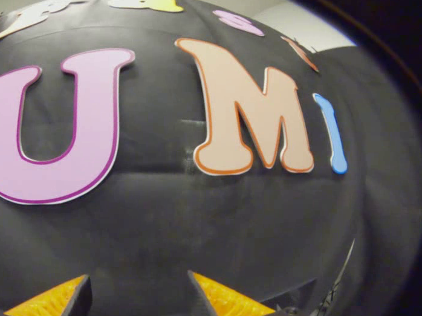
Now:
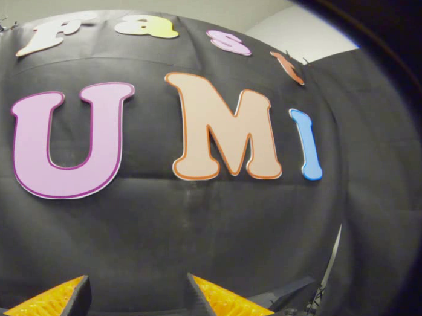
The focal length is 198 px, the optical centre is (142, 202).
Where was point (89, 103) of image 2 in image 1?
[73, 74]
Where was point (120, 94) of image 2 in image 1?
[115, 61]
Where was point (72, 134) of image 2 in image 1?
[51, 116]
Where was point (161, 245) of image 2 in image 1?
[175, 260]
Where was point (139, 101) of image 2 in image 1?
[141, 71]
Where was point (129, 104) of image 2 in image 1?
[127, 73]
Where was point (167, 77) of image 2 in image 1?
[178, 42]
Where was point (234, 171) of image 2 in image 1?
[268, 163]
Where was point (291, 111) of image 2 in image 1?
[314, 96]
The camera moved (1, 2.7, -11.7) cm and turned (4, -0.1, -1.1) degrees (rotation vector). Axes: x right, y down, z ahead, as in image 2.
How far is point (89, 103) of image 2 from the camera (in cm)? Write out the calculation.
Same point in image 1: (73, 74)
Lens distortion: too large to triangulate
Estimated depth ~ 38.5 cm
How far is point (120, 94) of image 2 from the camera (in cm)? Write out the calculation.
Same point in image 1: (115, 61)
Lens distortion: too large to triangulate
Estimated depth ~ 38.2 cm
